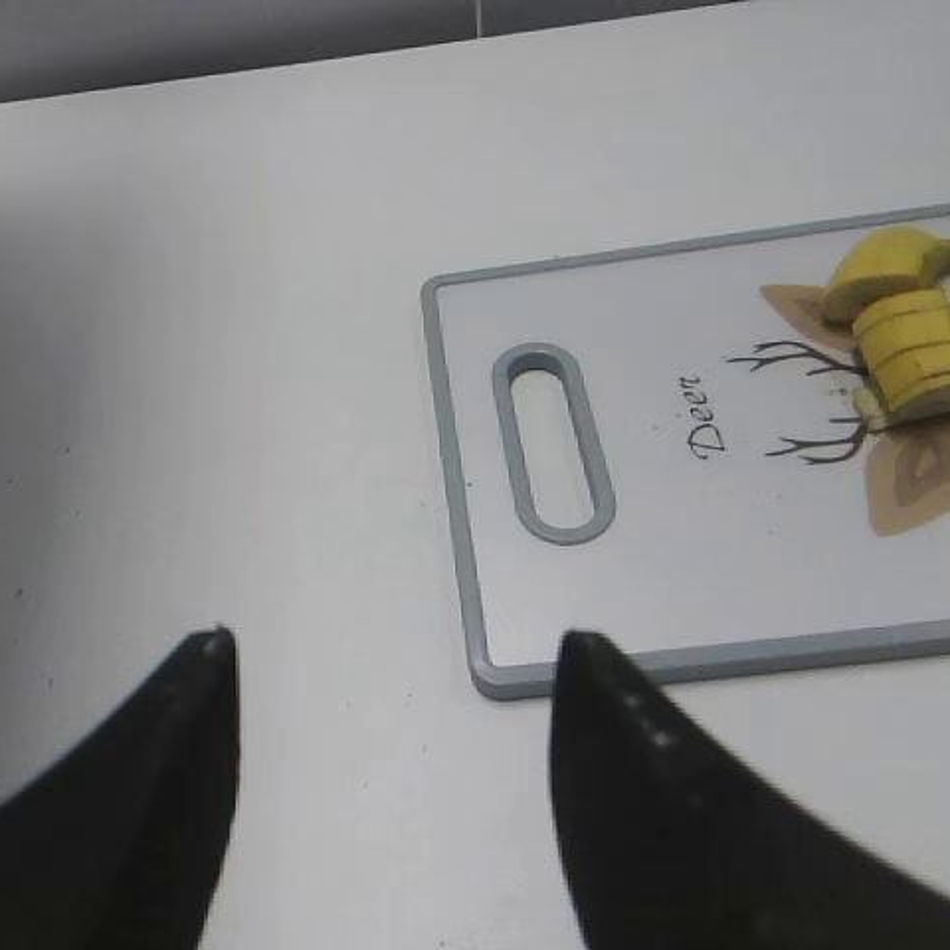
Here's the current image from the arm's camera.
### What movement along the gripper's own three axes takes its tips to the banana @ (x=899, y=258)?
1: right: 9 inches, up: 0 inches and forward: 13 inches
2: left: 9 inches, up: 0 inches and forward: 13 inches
1

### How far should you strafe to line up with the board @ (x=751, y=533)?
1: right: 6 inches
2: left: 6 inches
1

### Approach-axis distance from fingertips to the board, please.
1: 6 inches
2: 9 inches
2

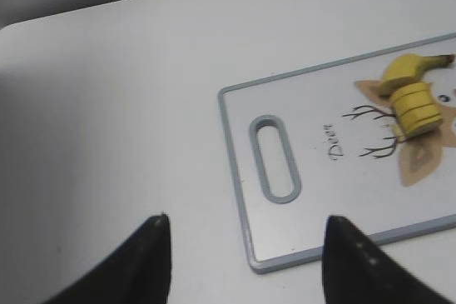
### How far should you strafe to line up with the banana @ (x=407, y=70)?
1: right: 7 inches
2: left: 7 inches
1

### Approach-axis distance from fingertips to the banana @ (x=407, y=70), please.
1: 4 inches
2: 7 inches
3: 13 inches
3

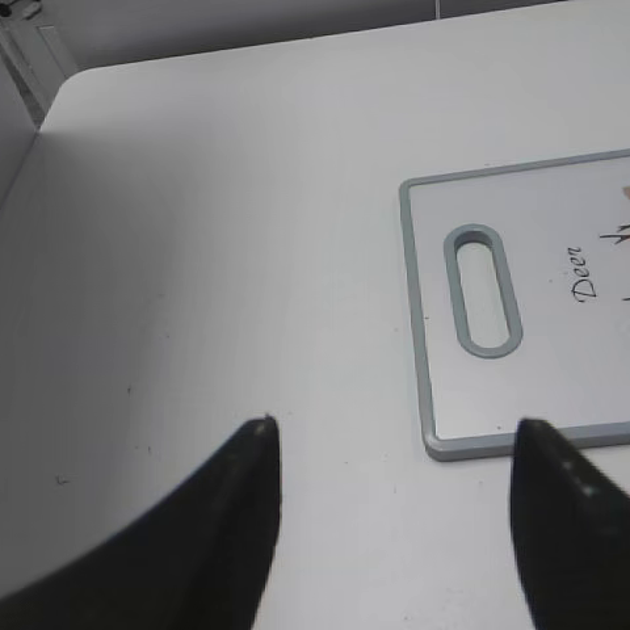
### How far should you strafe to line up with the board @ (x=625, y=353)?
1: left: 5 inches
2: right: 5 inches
2

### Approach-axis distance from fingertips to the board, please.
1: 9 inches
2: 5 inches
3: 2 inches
1

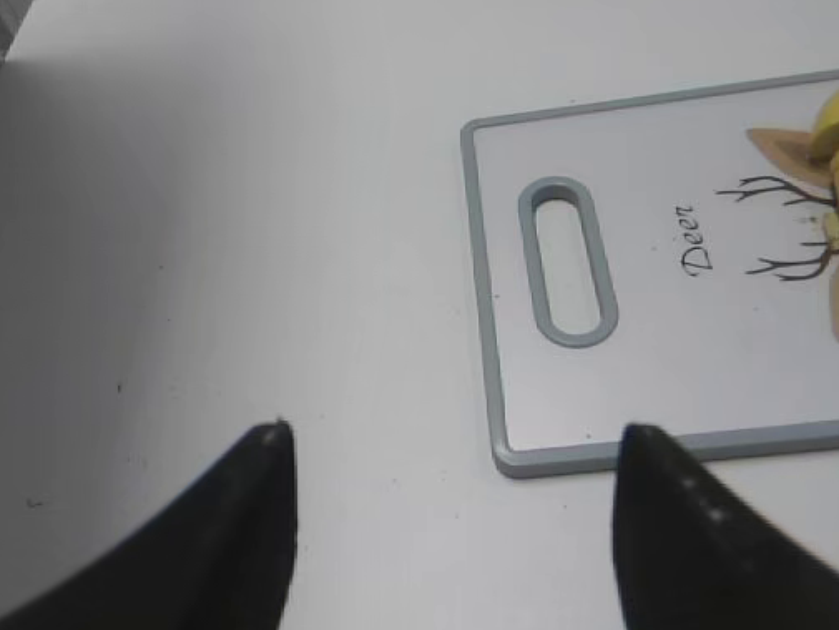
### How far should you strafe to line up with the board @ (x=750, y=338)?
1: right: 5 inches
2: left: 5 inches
1

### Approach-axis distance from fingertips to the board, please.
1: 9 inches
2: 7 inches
1

